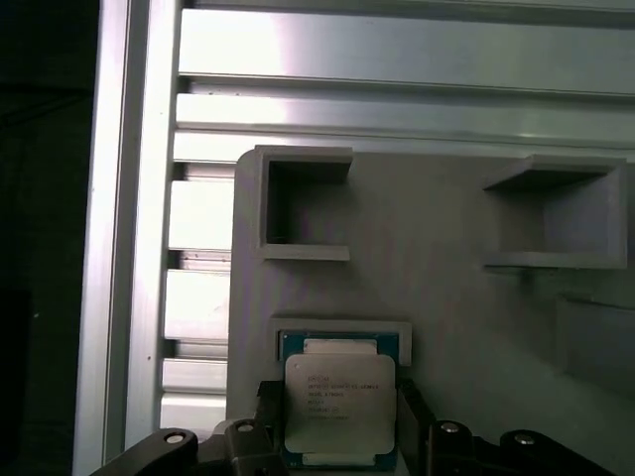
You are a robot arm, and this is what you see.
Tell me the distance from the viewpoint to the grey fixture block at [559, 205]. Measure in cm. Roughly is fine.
Roughly 16 cm from the viewpoint.
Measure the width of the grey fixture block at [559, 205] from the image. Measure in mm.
roughly 48 mm
